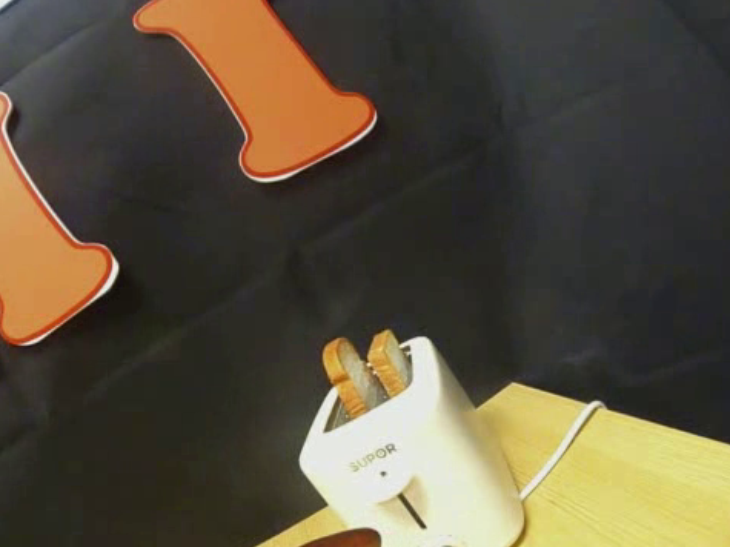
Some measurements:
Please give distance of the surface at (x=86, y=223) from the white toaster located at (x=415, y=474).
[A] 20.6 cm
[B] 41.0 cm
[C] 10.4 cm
[B] 41.0 cm

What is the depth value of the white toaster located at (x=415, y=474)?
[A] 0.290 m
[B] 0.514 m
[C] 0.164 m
[A] 0.290 m

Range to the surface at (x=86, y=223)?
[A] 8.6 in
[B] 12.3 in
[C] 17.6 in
[C] 17.6 in

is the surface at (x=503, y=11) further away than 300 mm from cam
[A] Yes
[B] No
[A] Yes

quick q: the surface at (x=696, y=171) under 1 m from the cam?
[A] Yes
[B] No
[A] Yes

